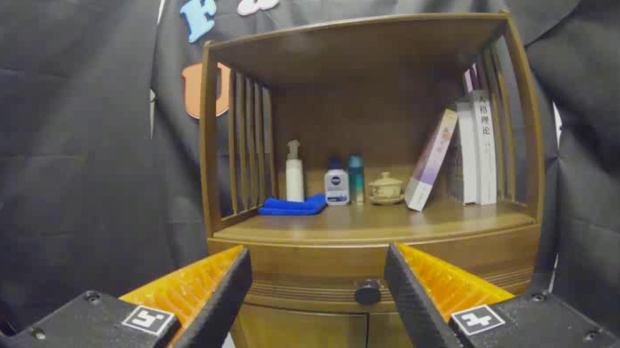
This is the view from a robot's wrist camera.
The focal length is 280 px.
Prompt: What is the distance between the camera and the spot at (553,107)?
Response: Around 81.7 cm.

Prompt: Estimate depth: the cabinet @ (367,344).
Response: That's 40.5 cm.

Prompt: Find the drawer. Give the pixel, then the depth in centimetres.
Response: (296,277), 43.4 cm

